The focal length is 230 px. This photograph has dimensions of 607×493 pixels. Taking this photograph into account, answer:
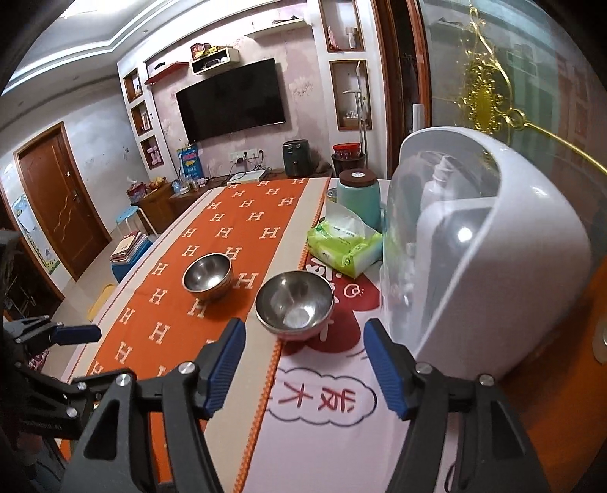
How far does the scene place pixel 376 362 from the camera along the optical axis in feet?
0.316

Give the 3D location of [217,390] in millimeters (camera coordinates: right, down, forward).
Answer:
(-33, 50, 74)

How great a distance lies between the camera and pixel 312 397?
0.941ft

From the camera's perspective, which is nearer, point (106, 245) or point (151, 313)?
point (151, 313)

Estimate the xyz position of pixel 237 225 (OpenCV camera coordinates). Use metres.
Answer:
(-0.203, -0.109, 0.666)

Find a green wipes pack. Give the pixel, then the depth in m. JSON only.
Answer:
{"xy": [345, 243], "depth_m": 0.439}

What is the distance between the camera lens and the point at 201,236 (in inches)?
25.74

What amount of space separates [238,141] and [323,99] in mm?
924

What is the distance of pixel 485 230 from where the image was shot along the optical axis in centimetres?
8.8

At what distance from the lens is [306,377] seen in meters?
0.312

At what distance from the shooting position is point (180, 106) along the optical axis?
5.642 feet

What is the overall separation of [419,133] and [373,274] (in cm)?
28.6

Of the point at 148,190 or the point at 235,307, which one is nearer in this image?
the point at 235,307

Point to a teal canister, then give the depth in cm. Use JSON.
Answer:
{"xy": [359, 197], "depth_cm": 48.0}

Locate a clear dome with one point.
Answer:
(434, 240)

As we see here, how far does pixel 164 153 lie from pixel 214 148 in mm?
669

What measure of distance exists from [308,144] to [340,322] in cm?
178.7

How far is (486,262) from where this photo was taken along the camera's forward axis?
89 millimetres

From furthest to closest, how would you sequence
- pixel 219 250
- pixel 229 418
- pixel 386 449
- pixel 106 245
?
pixel 106 245 → pixel 219 250 → pixel 229 418 → pixel 386 449

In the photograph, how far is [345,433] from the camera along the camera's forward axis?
0.239 meters
